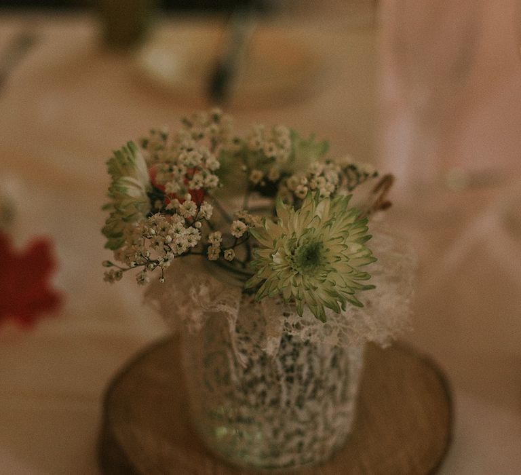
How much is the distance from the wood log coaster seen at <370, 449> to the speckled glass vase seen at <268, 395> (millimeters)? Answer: 73 mm
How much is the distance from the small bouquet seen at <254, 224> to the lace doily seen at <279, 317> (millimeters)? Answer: 44 mm
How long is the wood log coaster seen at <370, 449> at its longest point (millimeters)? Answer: 189 mm
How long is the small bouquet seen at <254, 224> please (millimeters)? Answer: 143 mm
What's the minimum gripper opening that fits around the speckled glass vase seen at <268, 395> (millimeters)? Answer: 87 mm
